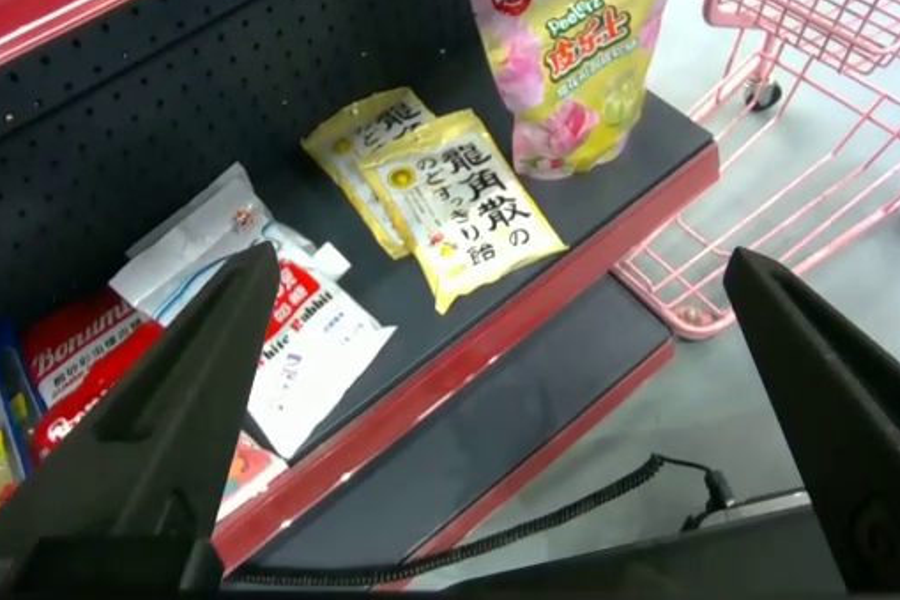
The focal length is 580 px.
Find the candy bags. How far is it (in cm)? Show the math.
Position in the image: (462, 202)
Opposite edges: (400, 234), (513, 172)
Apparent span = sqrt((513 - 400)**2 + (234 - 172)**2) = 129 px
Actual span ~ 12.4 cm
Depth = focal length * actual span / apparent span = 580 * 12.4 / 129 = 55.8 cm
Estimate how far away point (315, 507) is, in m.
0.823
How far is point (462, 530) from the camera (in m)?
0.827
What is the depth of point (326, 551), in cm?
79.9
